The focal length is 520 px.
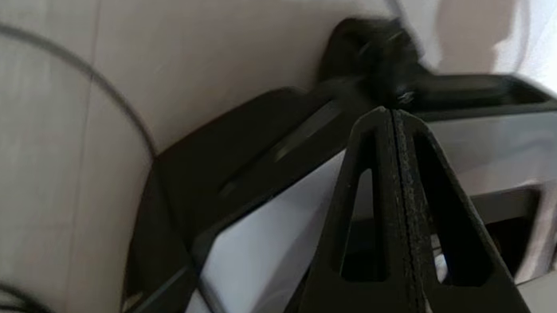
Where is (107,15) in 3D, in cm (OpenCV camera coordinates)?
(-16.5, -13.8, 53.4)

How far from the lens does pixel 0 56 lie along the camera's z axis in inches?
20.74

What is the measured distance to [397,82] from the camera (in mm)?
422

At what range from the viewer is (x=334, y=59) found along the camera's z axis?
592 mm

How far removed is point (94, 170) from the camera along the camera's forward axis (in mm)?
634

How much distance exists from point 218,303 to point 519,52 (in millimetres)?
581

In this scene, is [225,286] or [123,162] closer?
[225,286]

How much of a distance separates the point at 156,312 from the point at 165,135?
0.756ft

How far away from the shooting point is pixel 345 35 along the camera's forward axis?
1.915ft

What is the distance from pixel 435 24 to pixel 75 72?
435mm

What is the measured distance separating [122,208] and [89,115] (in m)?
0.139

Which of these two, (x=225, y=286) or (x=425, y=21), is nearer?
(x=225, y=286)

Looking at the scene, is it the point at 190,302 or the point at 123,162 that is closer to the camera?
the point at 190,302

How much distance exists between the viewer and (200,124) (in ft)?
2.103

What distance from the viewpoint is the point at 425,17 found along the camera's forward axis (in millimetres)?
656

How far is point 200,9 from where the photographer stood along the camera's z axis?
56.1 cm

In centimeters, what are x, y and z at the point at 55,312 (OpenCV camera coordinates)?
(-29.6, 21.0, 74.2)

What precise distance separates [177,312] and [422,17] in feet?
1.501

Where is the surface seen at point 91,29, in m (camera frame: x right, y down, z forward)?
(-0.182, -0.125, 0.537)

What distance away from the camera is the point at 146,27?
0.553m

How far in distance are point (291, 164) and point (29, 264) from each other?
43.1 centimetres
